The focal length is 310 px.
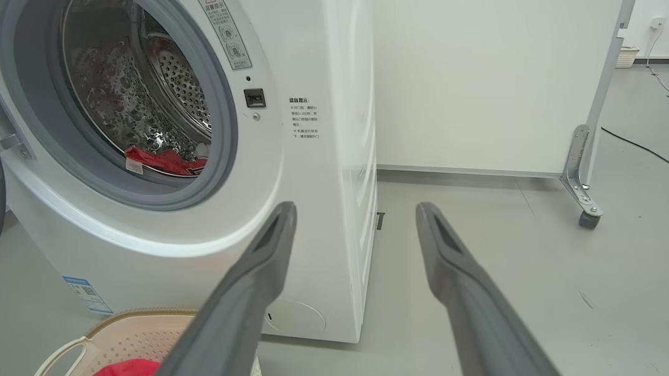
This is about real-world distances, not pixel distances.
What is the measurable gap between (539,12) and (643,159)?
864 millimetres

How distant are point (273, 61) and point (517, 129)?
2.550 feet

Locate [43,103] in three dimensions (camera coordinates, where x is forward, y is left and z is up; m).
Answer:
(0.430, 0.407, 0.119)

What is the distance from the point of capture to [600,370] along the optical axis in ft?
1.58

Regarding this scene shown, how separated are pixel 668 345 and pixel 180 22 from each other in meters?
0.92

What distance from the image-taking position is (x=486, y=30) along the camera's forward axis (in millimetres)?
732

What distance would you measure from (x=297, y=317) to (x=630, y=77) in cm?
288.6

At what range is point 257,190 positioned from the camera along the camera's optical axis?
41.2cm

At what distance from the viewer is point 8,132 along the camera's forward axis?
43.3 centimetres

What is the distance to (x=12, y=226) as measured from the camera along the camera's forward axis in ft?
3.33

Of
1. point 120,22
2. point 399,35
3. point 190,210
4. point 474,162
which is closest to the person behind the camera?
point 190,210

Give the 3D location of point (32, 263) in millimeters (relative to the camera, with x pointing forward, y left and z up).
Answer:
(844, 856, -212)

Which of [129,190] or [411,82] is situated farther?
[411,82]

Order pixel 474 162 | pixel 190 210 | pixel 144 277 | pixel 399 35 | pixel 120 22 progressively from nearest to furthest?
pixel 190 210 < pixel 144 277 < pixel 120 22 < pixel 399 35 < pixel 474 162

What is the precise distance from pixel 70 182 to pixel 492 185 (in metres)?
1.09

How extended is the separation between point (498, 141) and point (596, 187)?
42.9 cm

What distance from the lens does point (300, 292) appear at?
1.589 ft

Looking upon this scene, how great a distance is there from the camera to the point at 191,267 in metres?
0.49

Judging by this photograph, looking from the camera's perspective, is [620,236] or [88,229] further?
[620,236]

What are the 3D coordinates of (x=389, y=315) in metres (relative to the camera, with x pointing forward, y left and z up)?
(0.619, -0.114, -0.264)

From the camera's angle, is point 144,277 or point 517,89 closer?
point 144,277

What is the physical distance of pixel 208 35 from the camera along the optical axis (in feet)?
1.07

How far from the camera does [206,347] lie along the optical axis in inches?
2.29
